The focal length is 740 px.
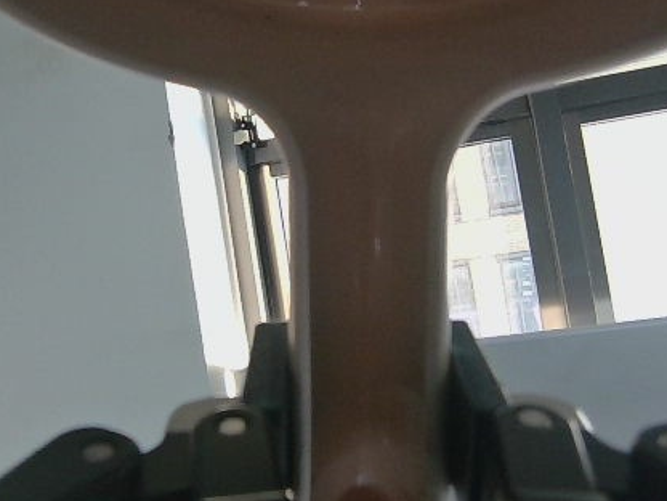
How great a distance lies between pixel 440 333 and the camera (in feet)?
0.439

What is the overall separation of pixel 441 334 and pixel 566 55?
0.059m

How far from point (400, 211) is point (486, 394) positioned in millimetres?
34

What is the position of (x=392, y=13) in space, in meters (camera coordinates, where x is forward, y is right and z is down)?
(0.151, 0.012, -0.049)

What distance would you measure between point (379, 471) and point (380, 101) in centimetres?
6.5

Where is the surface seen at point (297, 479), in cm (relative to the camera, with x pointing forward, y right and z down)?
(13.2, -0.6, 4.0)

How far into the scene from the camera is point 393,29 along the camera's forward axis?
148 mm

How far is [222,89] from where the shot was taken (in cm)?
14.1

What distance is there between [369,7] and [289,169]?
4.2cm

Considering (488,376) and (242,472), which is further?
(488,376)

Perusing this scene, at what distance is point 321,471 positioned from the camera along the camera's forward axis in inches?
5.15

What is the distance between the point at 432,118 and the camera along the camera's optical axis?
135 millimetres

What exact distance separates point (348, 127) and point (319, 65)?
15 mm

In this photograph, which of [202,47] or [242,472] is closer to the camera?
[242,472]

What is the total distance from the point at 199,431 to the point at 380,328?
0.129ft

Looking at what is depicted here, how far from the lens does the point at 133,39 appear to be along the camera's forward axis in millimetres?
142

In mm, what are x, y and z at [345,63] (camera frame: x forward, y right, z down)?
(140, 2, -36)

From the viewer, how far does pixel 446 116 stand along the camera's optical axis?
0.443 ft

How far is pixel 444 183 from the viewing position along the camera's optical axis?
0.136m

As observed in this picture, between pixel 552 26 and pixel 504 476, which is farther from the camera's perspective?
pixel 552 26

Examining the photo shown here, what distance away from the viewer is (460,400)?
131mm
